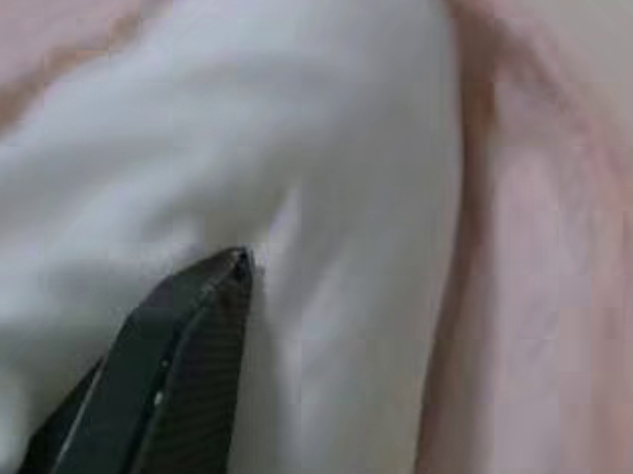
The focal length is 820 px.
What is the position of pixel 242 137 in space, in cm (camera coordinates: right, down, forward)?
(-1.0, -1.4, 11.5)

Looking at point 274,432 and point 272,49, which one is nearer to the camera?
point 274,432

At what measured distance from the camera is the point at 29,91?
0.147 meters

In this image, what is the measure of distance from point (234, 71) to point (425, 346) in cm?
5.3

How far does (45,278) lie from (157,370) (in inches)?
0.77

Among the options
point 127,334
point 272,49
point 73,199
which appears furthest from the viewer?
point 272,49

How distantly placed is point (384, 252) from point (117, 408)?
0.058m

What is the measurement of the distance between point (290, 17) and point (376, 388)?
67 mm

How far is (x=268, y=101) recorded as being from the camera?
12.1 cm

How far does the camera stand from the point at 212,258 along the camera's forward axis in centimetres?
10.6

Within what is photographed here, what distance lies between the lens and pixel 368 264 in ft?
0.403

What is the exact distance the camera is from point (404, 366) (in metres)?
0.121

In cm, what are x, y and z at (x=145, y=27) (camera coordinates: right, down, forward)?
(-3.1, -3.8, 15.0)

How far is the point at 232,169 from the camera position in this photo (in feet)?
0.369

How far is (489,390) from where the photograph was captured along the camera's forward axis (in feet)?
0.484

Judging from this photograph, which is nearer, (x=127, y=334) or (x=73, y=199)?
(x=127, y=334)

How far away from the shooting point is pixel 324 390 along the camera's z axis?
10.8 cm

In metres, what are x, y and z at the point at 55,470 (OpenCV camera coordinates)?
(-0.021, 0.019, 0.073)

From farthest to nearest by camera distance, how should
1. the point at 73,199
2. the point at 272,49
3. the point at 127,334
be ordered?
the point at 272,49, the point at 73,199, the point at 127,334

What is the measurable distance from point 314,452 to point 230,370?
0.047ft

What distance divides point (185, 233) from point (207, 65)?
3.3 cm

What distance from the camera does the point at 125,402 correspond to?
7.9 cm
